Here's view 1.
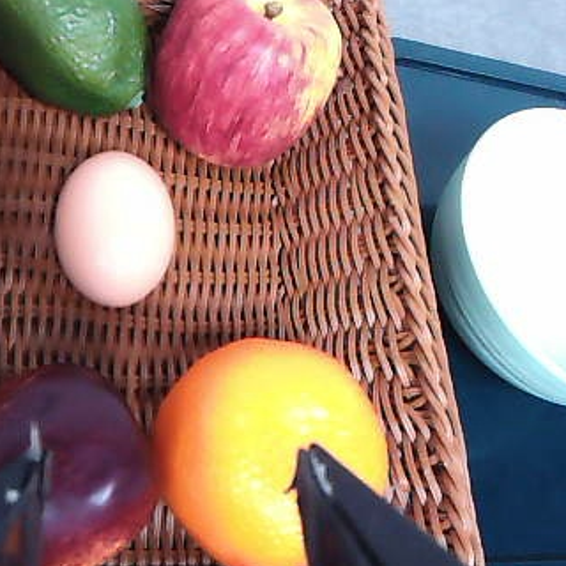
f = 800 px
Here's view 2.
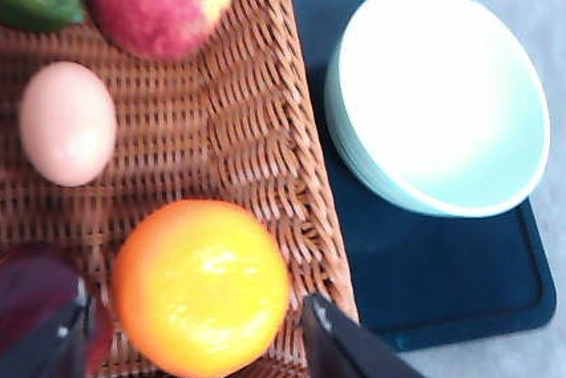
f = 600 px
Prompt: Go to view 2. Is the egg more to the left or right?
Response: Left

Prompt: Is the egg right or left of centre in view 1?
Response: Left

